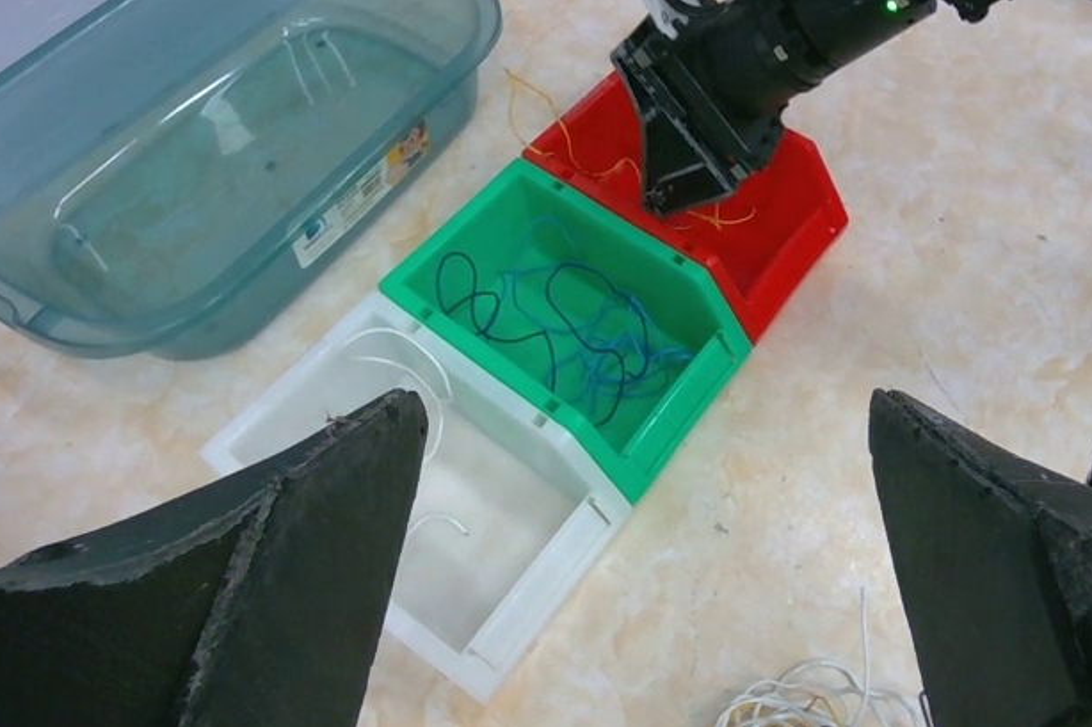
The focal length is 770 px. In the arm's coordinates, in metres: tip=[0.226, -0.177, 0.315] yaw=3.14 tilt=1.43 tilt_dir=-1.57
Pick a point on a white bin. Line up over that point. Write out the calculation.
White bin: pixel (513, 487)
Spot straight below the gripper: (666, 654)
Offset right in the image ≈ -0.087 m
Offset up in the image ≈ 0.089 m
Image right, in the arm's axes = (cos(yaw), sin(yaw)) = (cos(3.14), sin(3.14)) = (-1.000, 0.002)
Image up, in the arm's axes = (-sin(yaw), cos(yaw)) = (-0.002, -1.000)
Move = offset right × image right + offset up × image up = -0.087 × (-1.000, 0.002) + 0.089 × (-0.002, -1.000) = (0.087, -0.089) m
Goal = tip + move = (0.226, -0.177) + (0.087, -0.089) = (0.313, -0.266) m
Length of the move = √(0.087² + (-0.089)²) = 0.124 m
Lined up already (within 0.02 m)? 0.124 ≥ 0.02, so no
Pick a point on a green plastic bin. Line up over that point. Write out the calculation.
Green plastic bin: pixel (591, 319)
Spot straight below the gripper: (666, 654)
Offset right in the image ≈ -0.045 m
Offset up in the image ≈ 0.199 m
Image right, in the arm's axes = (cos(yaw), sin(yaw)) = (cos(3.14), sin(3.14)) = (-1.000, 0.002)
Image up, in the arm's axes = (-sin(yaw), cos(yaw)) = (-0.002, -1.000)
Move = offset right × image right + offset up × image up = -0.045 × (-1.000, 0.002) + 0.199 × (-0.002, -1.000) = (0.045, -0.199) m
Goal = tip + move = (0.226, -0.177) + (0.045, -0.199) = (0.271, -0.376) m
Length of the move = √(0.045² + (-0.199)²) = 0.204 m
Lined up already (within 0.02 m)? 0.204 ≥ 0.02, so no
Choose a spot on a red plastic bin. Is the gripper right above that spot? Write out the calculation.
Red plastic bin: pixel (760, 223)
Spot straight below the gripper: (666, 654)
Offset right in the image ≈ 0.071 m
Offset up in the image ≈ 0.278 m
Image right, in the arm's axes = (cos(yaw), sin(yaw)) = (cos(3.14), sin(3.14)) = (-1.000, 0.002)
Image up, in the arm's axes = (-sin(yaw), cos(yaw)) = (-0.002, -1.000)
Move = offset right × image right + offset up × image up = 0.071 × (-1.000, 0.002) + 0.278 × (-0.002, -1.000) = (-0.072, -0.278) m
Goal = tip + move = (0.226, -0.177) + (-0.072, -0.278) = (0.154, -0.455) m
Length of the move = √((-0.072)² + (-0.278)²) = 0.287 m
Lined up (within 0.02 m)? 0.287 ≥ 0.02, so no
